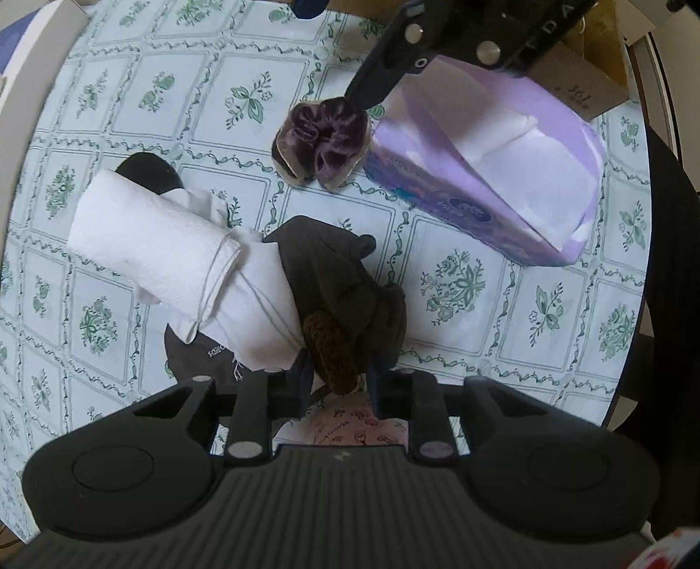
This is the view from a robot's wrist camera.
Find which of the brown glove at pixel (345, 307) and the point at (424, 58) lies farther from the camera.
The brown glove at pixel (345, 307).
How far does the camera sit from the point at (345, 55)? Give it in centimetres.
About 20.9 centimetres.
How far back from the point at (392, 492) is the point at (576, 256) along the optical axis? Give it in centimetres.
About 10.1 centimetres.
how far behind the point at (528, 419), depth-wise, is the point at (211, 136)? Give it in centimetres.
About 14.6 centimetres.
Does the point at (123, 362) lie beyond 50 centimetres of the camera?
Nope.
